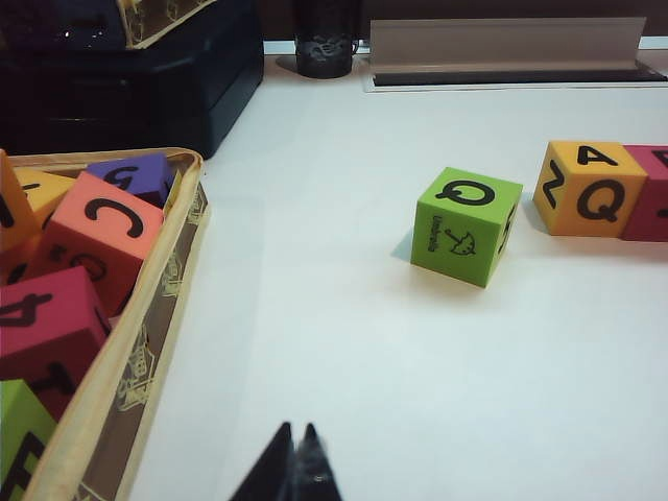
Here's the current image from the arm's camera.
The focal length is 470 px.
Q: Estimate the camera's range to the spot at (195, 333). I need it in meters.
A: 0.271m.
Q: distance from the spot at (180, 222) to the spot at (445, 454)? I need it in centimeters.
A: 19.1cm.
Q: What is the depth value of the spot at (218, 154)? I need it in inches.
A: 17.6in.
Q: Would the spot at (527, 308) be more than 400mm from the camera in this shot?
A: No.
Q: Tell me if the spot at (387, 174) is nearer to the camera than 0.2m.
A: No.
